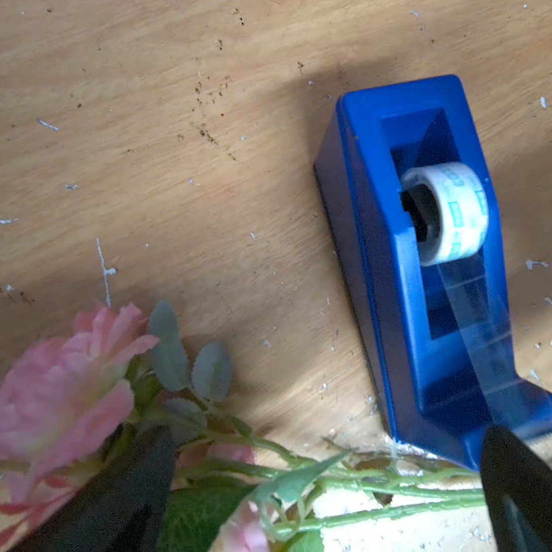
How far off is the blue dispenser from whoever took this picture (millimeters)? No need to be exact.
142 mm
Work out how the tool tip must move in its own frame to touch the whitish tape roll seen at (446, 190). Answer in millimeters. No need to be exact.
Right 47 mm; up 49 mm; forward 61 mm
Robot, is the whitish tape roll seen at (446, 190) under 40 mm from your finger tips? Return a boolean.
False
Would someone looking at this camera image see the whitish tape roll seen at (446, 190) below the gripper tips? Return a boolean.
False
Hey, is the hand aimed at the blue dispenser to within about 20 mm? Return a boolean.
False
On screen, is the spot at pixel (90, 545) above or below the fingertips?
Below
